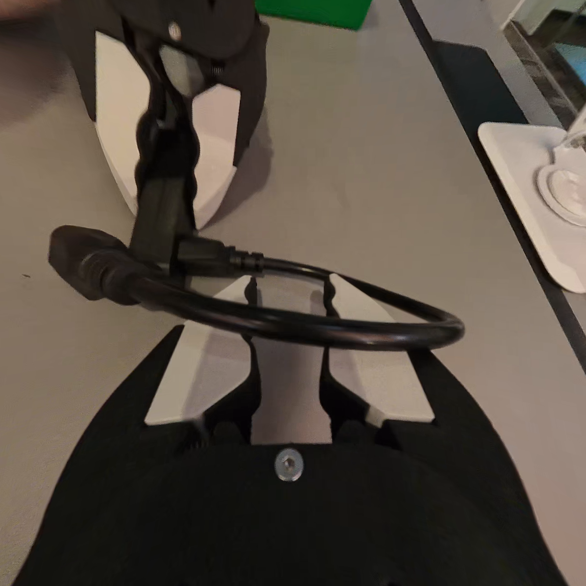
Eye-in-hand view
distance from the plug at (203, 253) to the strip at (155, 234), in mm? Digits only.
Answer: 29
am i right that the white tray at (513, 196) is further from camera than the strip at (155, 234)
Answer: yes
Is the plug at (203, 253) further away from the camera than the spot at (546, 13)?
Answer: no
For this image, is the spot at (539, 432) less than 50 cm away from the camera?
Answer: yes
